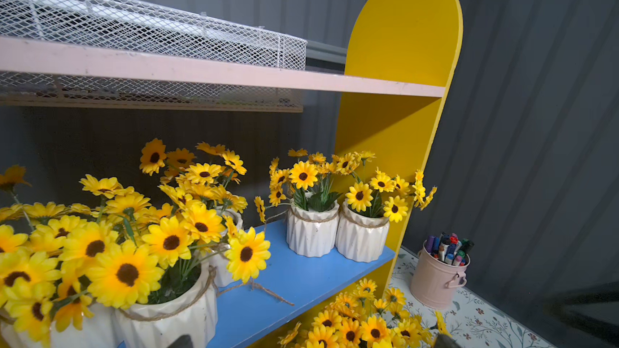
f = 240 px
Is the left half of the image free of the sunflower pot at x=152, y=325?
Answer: No.
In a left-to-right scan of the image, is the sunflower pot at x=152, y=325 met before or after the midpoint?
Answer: Before.
